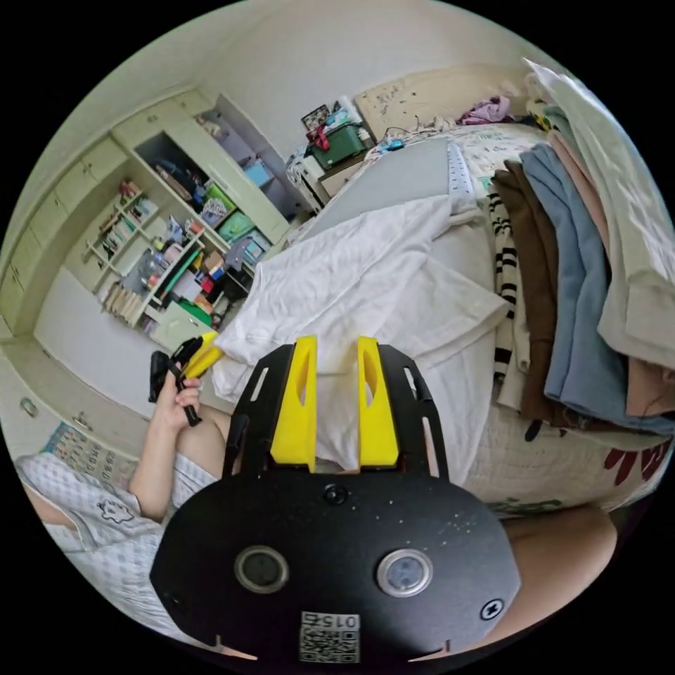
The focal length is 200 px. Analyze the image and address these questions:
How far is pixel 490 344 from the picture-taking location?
16.4 cm

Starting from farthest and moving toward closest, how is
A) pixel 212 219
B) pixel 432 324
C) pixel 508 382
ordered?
pixel 212 219 → pixel 432 324 → pixel 508 382

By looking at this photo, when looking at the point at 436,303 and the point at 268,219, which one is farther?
the point at 268,219

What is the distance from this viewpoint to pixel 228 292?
7.957ft

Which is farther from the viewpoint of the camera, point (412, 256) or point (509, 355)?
point (412, 256)

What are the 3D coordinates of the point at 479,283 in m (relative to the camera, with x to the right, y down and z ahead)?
(0.177, -0.076, 0.200)

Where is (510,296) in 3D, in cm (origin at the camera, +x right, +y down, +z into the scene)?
(20.7, -5.7, 17.9)

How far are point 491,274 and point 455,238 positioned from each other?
3.91 inches

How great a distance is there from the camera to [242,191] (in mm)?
1920

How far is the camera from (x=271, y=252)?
95.41 inches

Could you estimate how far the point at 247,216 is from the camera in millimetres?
2082

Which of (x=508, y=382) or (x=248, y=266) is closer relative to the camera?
(x=508, y=382)

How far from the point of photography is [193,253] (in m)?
1.809

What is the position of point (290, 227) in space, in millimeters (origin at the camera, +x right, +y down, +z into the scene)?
(-674, -1713, 2569)

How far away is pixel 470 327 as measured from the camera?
17.6cm

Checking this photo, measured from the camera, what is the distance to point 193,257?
179.2cm

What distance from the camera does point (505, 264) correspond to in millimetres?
198

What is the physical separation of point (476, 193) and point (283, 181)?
308.5cm

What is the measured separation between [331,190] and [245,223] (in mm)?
1175

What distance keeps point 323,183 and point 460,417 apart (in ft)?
7.674

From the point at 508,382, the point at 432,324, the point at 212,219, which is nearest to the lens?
the point at 508,382

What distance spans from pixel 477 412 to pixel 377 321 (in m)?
0.155

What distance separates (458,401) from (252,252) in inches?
110.73
